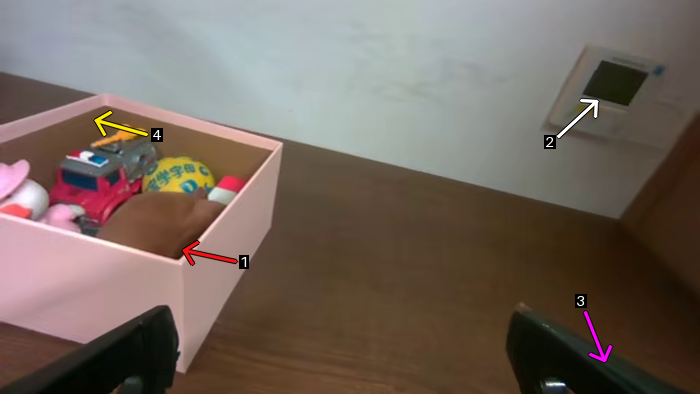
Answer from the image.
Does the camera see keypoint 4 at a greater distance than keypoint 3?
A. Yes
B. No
A
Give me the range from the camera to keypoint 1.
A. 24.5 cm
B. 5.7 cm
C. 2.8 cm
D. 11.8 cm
A
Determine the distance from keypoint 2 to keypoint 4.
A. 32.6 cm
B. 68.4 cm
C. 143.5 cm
B
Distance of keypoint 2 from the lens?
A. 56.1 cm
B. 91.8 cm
A
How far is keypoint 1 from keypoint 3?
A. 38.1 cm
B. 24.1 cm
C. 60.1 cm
B
